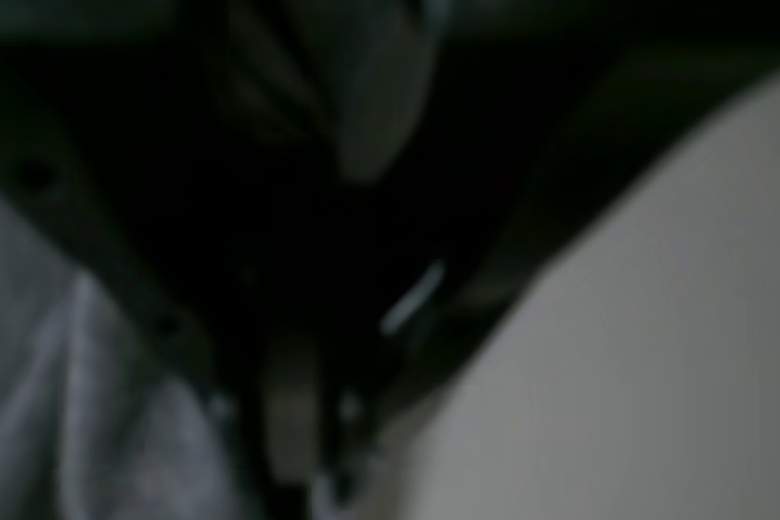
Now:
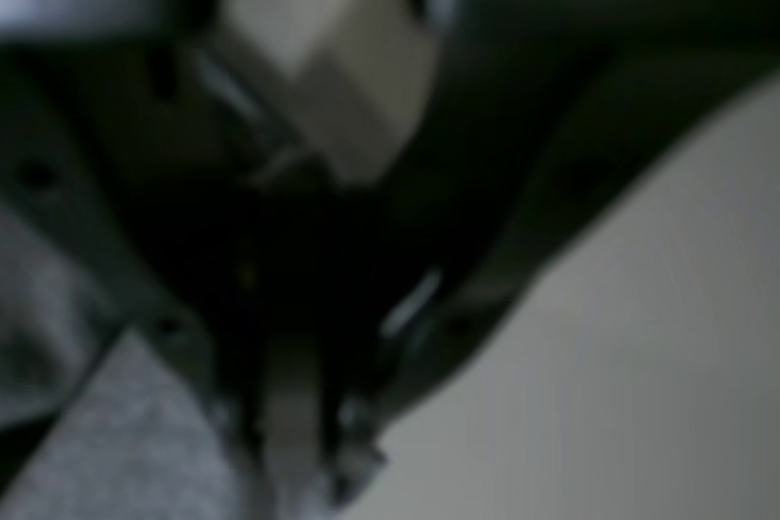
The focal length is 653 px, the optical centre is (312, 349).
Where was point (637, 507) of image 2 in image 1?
[584, 477]
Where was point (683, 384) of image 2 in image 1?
[698, 310]
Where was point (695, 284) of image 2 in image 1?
[754, 160]
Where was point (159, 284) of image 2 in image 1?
on the gripper
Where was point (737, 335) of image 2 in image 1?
out of view
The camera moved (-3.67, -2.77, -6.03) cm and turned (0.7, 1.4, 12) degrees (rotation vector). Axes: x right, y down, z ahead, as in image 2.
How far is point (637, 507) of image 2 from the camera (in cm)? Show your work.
Same point in image 1: (584, 477)
Lens distortion: too large to triangulate
Depth by eye ≈ 18.0 cm
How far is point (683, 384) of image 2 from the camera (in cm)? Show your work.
Same point in image 1: (698, 310)
Lens distortion: too large to triangulate
Depth by eye ≈ 18.0 cm
